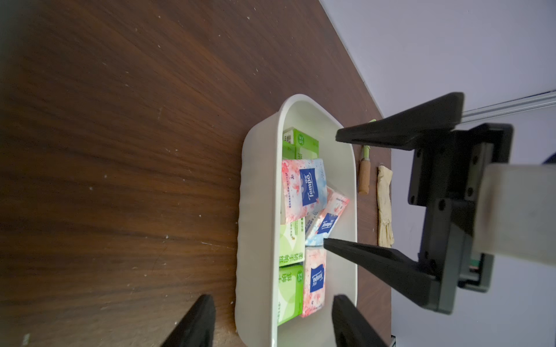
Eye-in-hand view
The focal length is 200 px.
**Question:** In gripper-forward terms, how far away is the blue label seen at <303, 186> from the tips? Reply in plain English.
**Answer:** Only counting the approach direction, the blue label seen at <303, 186> is forward of the fingertip plane by 4.2 in.

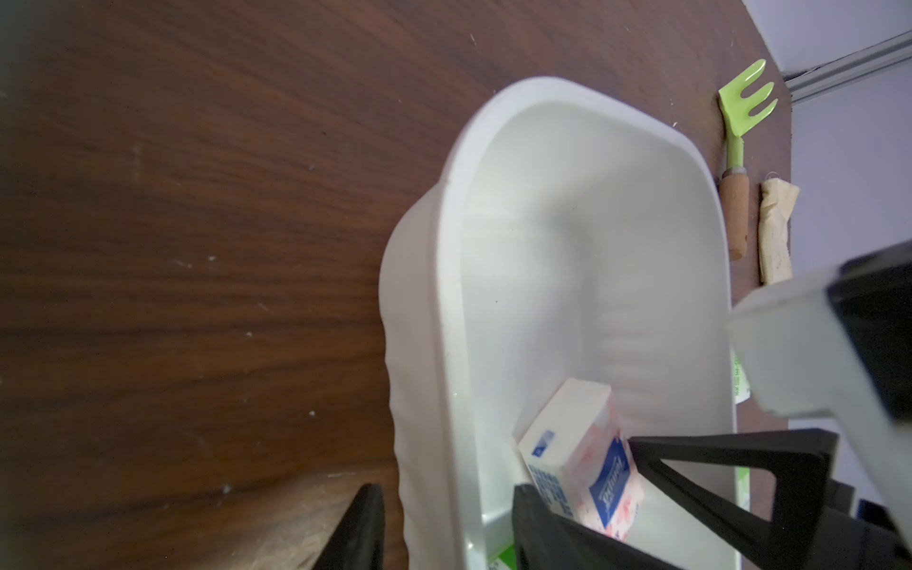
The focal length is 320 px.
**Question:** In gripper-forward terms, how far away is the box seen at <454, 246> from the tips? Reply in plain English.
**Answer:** Only counting the approach direction, the box seen at <454, 246> is forward of the fingertip plane by 0.3 in.

